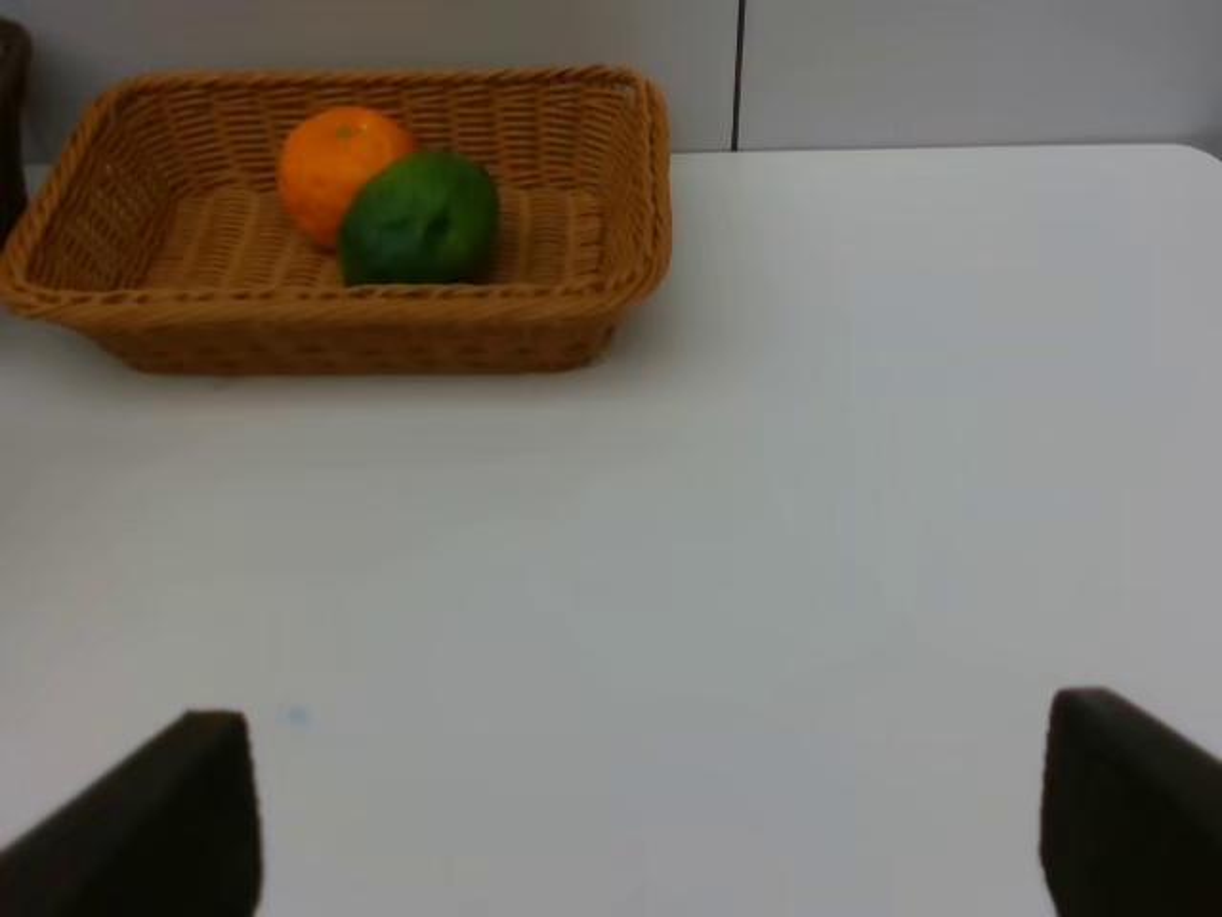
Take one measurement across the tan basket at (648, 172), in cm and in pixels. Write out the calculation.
True size ≈ 29.9 cm
Opposite edges: (17, 228), (671, 218)
Apparent size = √((671 − 17)² + (228 − 218)²) = 654 px
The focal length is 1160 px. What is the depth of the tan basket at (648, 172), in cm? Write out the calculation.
Depth = focal length × true size ÷ apparent size = 1160 × 29.9 ÷ 654 = 53.0 cm
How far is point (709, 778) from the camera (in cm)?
40.7
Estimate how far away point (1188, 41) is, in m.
0.628
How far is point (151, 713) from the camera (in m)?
0.432
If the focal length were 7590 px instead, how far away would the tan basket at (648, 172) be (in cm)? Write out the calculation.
Depth = focal length × true size ÷ apparent size = 7590 × 29.9 ÷ 654 = 347.0 cm
